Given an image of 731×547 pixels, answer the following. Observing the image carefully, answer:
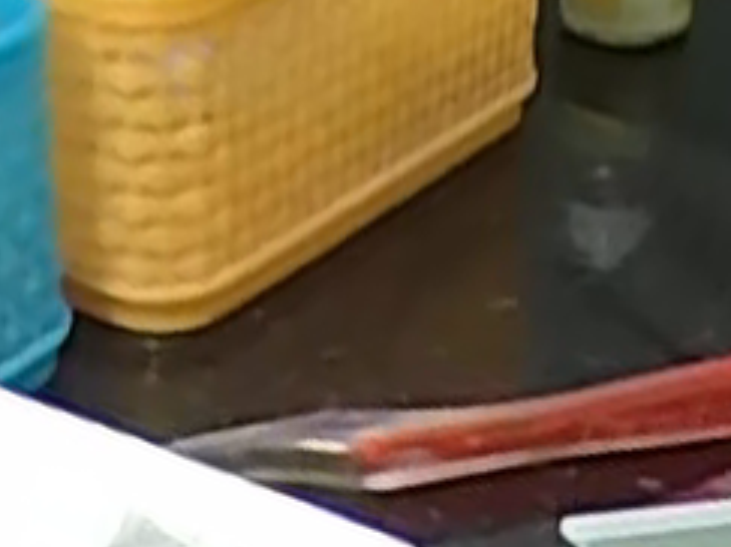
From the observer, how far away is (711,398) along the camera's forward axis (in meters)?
0.32

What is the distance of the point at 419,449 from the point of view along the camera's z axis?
1.006ft

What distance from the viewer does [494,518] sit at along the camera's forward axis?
31.1 cm

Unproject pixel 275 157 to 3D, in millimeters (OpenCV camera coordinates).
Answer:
(-16, -20, 349)

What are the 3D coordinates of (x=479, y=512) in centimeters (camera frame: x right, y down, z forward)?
(1.7, 3.6, 31.1)

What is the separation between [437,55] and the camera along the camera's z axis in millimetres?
387

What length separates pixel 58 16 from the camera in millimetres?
323

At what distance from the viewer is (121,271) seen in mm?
343

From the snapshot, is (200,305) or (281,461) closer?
(281,461)

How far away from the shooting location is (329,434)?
0.31 m

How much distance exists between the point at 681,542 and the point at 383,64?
117mm

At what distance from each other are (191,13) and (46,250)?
4.4 cm

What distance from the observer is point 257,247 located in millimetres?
350

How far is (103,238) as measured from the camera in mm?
341

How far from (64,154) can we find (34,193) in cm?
1.9

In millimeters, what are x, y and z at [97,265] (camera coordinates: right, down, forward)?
(-45, -1, 343)

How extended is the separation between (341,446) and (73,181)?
6.8 centimetres

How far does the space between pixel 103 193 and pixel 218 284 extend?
0.03 metres

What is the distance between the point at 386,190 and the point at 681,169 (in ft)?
0.33
